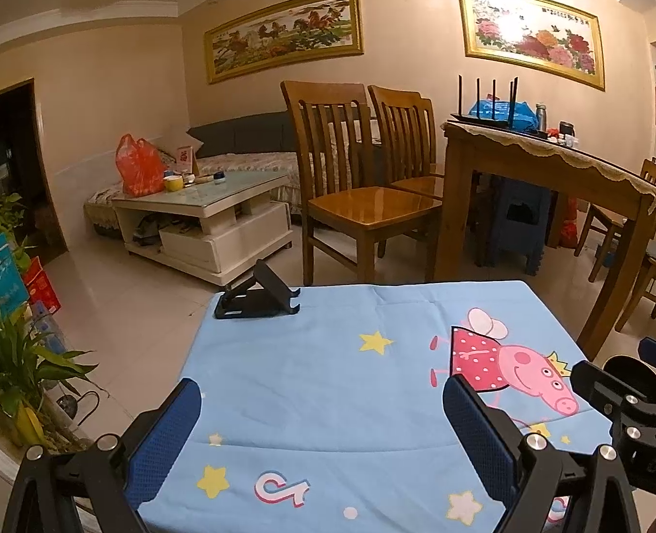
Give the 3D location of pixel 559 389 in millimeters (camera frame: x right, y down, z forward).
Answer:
(336, 164, 306)

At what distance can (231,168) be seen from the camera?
6.936ft

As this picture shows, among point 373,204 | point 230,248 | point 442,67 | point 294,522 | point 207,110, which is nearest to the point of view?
point 294,522

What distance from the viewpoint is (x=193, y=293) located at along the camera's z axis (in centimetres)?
141.4

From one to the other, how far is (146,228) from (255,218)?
2.754ft

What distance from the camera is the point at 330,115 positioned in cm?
119.4

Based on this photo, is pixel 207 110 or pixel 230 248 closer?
pixel 230 248

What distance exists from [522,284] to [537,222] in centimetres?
111.0

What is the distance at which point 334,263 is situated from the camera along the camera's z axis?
1581 mm

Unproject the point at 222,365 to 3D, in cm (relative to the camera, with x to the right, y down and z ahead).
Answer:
(-15.1, 14.0, 39.2)

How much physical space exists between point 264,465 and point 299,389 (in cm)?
11.3

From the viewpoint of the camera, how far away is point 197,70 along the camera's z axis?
2816mm

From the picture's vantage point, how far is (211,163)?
2467 millimetres

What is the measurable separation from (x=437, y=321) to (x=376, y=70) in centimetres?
242.9

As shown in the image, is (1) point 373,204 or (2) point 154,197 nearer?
(1) point 373,204

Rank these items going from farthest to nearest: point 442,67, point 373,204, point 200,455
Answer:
1. point 442,67
2. point 373,204
3. point 200,455

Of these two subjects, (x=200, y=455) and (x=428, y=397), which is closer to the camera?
(x=200, y=455)

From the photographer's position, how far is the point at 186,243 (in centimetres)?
140.1

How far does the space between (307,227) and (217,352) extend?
895mm

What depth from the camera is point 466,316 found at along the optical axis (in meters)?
0.458

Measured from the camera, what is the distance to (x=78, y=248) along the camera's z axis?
2.252 meters

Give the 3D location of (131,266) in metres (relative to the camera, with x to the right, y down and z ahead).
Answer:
(-1.355, -0.035, 1.744)

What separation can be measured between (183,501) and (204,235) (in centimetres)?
129.4
